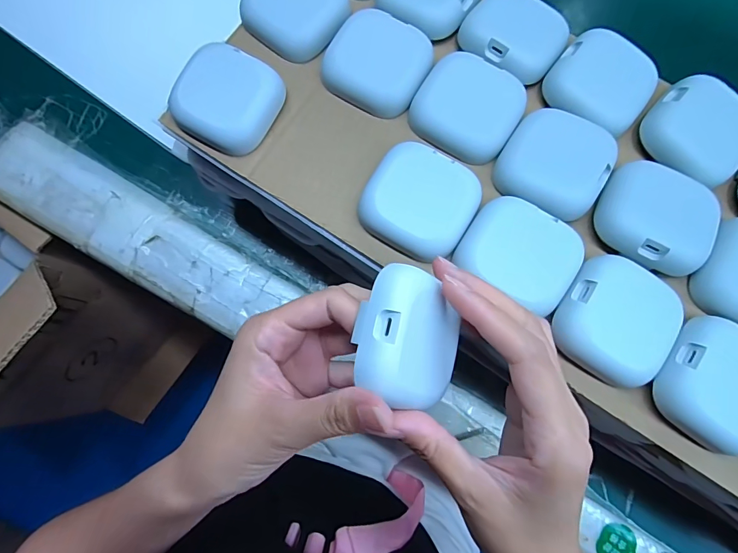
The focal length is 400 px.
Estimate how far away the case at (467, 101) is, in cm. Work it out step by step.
Edges: (423, 82), (513, 131)
Physical span ~ 6.7 cm
Span in pixels = sqrt((513 - 423)**2 + (131 - 82)**2) = 102 px
Distance = focal length * physical span / span in pixels = 400 * 6.7 / 102 = 26.3 cm
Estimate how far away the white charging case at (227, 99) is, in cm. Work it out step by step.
Edges: (180, 72), (272, 125)
Physical span ~ 6.9 cm
Span in pixels = sqrt((272 - 180)**2 + (125 - 72)**2) = 106 px
Distance = focal length * physical span / span in pixels = 400 * 6.9 / 106 = 26.0 cm
